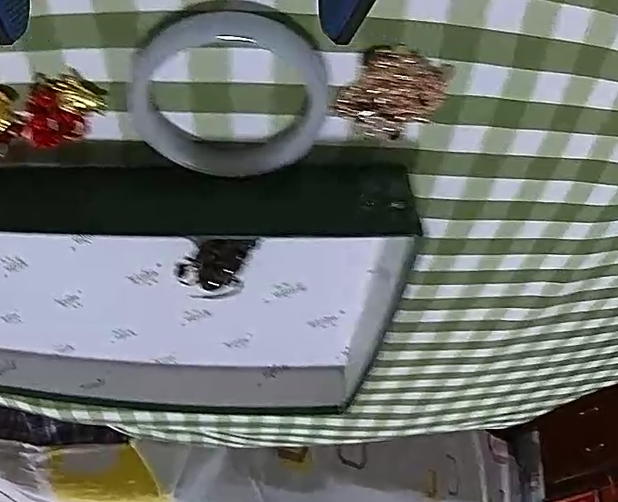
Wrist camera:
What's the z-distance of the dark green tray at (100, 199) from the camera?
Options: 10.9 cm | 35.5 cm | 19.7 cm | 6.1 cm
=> 19.7 cm
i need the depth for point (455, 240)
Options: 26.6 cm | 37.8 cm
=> 26.6 cm
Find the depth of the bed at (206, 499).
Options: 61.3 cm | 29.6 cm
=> 61.3 cm
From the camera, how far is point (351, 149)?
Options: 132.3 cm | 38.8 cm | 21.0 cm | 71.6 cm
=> 21.0 cm
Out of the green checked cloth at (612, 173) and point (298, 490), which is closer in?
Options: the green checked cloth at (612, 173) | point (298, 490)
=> the green checked cloth at (612, 173)
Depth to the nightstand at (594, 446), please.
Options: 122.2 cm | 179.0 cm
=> 179.0 cm
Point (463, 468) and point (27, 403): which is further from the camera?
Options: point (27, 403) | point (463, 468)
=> point (463, 468)
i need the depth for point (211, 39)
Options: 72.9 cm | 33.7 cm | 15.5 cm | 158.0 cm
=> 15.5 cm
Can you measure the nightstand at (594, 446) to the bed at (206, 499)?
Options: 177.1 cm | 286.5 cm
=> 177.1 cm
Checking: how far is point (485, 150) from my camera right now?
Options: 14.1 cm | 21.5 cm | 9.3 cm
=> 21.5 cm
